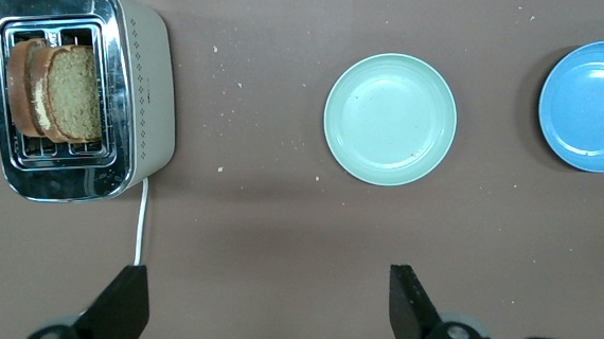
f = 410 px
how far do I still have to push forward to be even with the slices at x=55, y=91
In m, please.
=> 0.259 m.
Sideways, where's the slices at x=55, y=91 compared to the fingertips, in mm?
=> 236 mm left.
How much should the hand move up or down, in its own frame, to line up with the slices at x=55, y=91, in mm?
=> 67 mm up.
